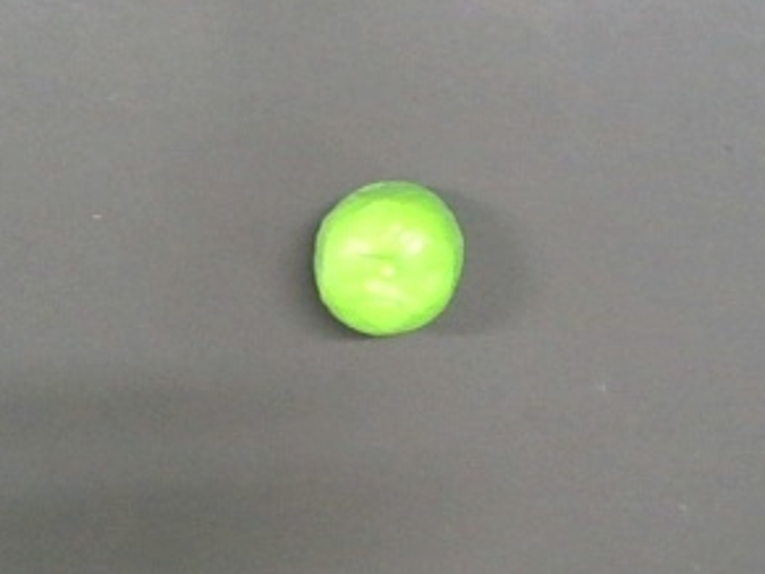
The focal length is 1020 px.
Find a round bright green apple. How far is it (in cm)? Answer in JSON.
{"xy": [391, 242], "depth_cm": 48.4}
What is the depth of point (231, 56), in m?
0.530
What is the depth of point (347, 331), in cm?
56.2
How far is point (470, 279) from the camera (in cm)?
55.6
